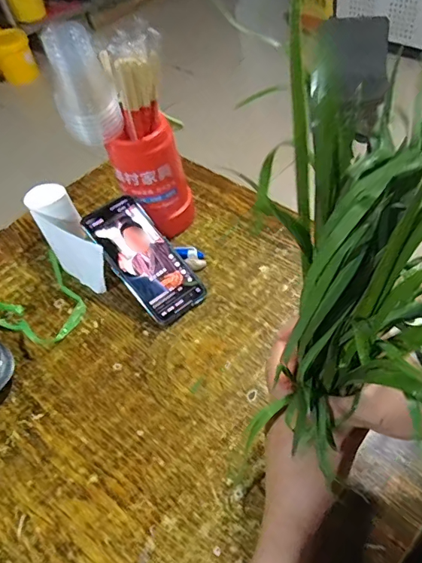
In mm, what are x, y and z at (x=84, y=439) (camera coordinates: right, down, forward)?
(-133, 170, 482)

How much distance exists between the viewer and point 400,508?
382 millimetres

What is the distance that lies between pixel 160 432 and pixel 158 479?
0.050 metres

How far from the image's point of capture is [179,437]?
46.6 cm

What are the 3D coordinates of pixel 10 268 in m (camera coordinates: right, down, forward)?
(-0.278, -0.014, 0.671)

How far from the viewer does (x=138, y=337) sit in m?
0.559

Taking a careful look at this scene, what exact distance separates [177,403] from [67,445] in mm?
123

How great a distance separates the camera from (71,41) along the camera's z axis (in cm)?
50.3

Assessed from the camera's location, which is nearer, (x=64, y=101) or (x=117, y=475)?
(x=117, y=475)

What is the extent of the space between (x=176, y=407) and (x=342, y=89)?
5.829ft

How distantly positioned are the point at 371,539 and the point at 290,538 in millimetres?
128

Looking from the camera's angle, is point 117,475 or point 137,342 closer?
point 117,475

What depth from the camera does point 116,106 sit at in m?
0.565

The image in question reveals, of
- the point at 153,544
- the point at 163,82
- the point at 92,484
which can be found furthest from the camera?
the point at 163,82

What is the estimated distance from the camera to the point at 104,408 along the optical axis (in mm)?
503

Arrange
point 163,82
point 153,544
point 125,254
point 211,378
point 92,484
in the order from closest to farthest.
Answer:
point 153,544, point 92,484, point 211,378, point 125,254, point 163,82

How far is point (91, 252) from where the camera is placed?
1.917ft

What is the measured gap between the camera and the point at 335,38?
6.012 feet

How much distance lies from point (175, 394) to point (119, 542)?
155 mm

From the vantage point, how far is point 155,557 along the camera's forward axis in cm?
39.4

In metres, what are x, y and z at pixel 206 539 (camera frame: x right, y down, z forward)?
(-0.004, 0.240, 0.397)

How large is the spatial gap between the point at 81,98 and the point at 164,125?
3.89 inches

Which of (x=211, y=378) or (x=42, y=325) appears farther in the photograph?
(x=42, y=325)
